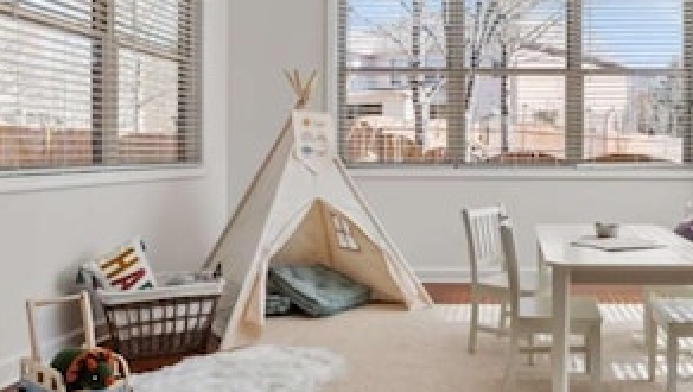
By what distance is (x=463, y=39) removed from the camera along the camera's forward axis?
5785 millimetres

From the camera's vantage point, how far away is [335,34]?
5.91m

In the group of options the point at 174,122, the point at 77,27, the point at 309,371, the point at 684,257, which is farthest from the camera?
the point at 174,122

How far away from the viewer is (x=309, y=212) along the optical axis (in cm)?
497

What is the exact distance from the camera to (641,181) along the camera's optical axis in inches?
216

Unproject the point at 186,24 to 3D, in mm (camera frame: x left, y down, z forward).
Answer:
(1040, -1157, 5521)

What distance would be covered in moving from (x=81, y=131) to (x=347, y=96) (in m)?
2.14

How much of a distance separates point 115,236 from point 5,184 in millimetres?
946

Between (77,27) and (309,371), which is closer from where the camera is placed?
(309,371)

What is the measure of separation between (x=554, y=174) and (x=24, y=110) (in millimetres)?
3449

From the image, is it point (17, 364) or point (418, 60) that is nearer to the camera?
point (17, 364)

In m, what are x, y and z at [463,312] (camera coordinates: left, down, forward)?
(-0.72, 0.70, 4.71)

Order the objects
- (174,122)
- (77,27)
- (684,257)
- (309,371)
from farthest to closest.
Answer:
(174,122) > (77,27) > (309,371) > (684,257)

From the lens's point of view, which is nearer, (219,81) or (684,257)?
(684,257)

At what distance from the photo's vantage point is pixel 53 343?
405 cm

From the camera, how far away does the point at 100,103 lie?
4.52m

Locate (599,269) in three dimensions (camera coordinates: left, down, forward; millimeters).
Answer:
(-881, 260, 2626)

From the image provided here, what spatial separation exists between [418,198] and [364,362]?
2.31 m

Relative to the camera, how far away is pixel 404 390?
128 inches

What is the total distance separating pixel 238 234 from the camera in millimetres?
4681

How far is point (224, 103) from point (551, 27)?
2.51m

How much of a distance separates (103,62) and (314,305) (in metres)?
1.77

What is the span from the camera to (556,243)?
3.15 metres
